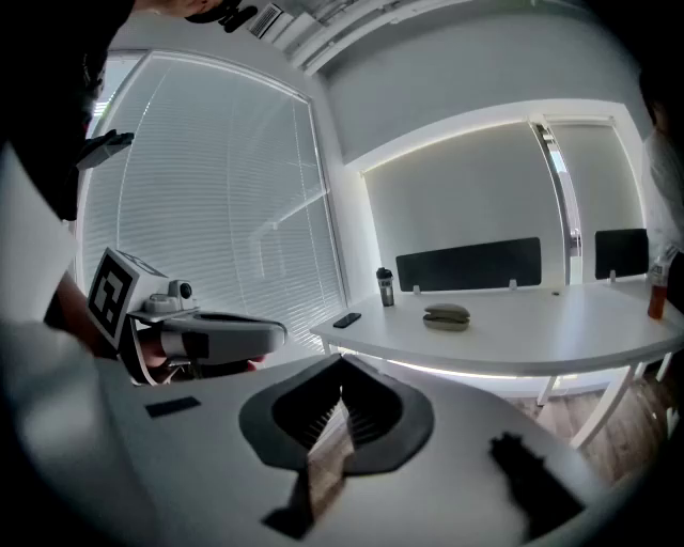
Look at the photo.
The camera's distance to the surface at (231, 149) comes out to 0.579 meters.
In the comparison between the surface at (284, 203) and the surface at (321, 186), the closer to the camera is the surface at (284, 203).
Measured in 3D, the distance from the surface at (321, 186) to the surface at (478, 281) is 1.095 meters.
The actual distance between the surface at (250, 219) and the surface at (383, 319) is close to 0.754 meters.
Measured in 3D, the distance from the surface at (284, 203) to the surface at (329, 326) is 0.668 meters.
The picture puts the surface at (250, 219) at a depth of 0.655 meters.
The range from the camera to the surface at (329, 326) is 0.746 meters.
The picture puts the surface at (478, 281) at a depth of 0.722 meters.
